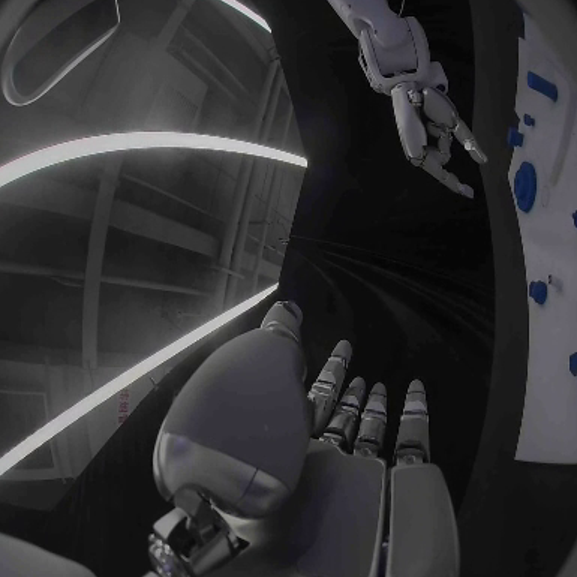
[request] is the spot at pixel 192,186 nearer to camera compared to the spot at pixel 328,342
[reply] No.
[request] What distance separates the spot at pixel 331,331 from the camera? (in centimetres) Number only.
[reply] 98.7
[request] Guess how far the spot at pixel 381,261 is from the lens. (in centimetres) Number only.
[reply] 102.1
